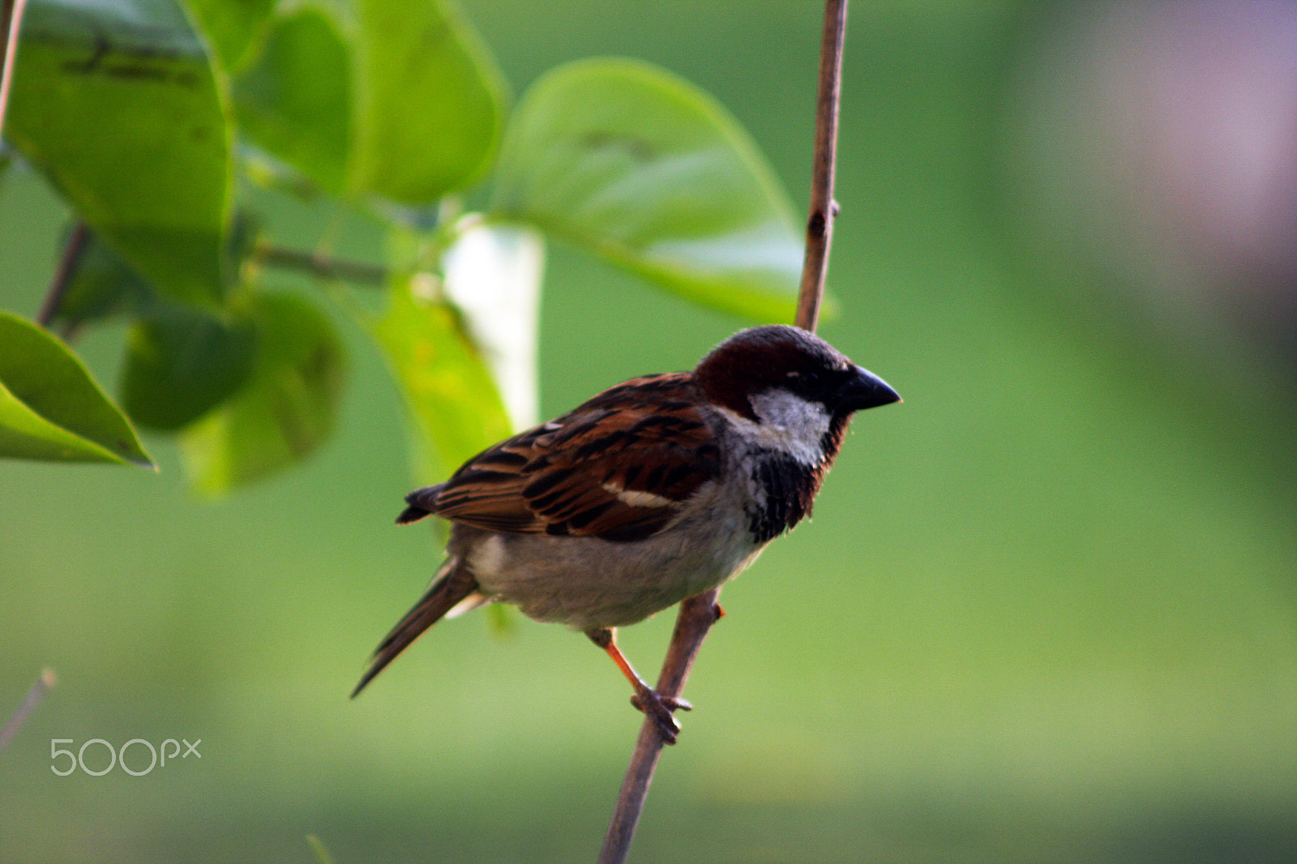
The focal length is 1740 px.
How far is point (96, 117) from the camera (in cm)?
34.4
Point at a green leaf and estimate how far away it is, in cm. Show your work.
Position in the image: (652, 186)
Edges: (522, 103), (799, 276)
Apparent size = sqrt((799 - 522)^2 + (276 - 103)^2) = 327 px
Real size ≈ 7.6 cm
Depth = focal length * real size / apparent size = 1740 * 7.6 / 327 = 40.4 cm
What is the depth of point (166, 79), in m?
0.34
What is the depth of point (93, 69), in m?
0.34
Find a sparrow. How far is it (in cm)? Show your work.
Position in the image: (644, 496)
Edges: (352, 695), (873, 375)
Apparent size = sqrt((873 - 352)^2 + (695 - 375)^2) = 611 px
Real size ≈ 14.1 cm
Depth = focal length * real size / apparent size = 1740 * 14.1 / 611 = 40.2 cm
